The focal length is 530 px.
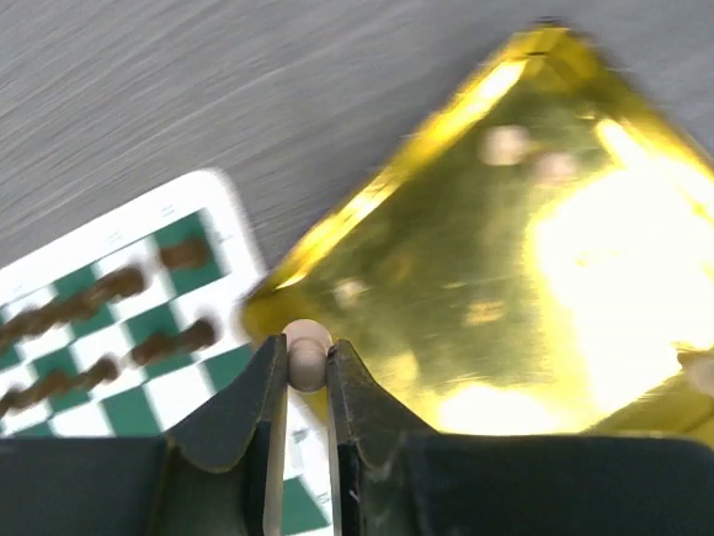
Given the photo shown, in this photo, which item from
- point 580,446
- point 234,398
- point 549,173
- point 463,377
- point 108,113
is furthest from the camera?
point 108,113

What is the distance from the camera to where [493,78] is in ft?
0.670

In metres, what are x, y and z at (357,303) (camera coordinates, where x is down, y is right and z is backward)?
(0.018, 0.000, -0.262)

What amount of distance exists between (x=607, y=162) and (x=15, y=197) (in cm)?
31.1

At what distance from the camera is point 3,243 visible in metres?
0.301

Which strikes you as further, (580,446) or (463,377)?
(463,377)

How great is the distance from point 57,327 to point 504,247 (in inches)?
9.94

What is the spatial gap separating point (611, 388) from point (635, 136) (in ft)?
0.360

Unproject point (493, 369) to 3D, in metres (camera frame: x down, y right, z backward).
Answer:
(0.048, 0.063, -0.254)

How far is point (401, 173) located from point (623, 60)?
0.101 m

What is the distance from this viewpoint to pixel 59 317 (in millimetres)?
299

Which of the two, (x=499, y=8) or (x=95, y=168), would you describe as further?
(x=95, y=168)

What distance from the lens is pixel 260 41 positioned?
25.9cm

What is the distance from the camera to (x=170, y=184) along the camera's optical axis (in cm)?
27.6

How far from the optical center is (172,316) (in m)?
0.285

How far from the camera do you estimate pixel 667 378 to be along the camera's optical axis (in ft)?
0.790

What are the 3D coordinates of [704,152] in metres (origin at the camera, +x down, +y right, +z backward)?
(-0.047, 0.142, -0.230)

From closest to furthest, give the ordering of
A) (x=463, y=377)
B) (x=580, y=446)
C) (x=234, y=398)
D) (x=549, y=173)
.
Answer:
(x=580, y=446)
(x=234, y=398)
(x=549, y=173)
(x=463, y=377)

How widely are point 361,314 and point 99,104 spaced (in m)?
0.181

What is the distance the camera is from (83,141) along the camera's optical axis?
11.17 inches

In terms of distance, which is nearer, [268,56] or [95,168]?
[268,56]

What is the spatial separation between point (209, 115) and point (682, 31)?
0.692 ft

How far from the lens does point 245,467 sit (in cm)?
6.1
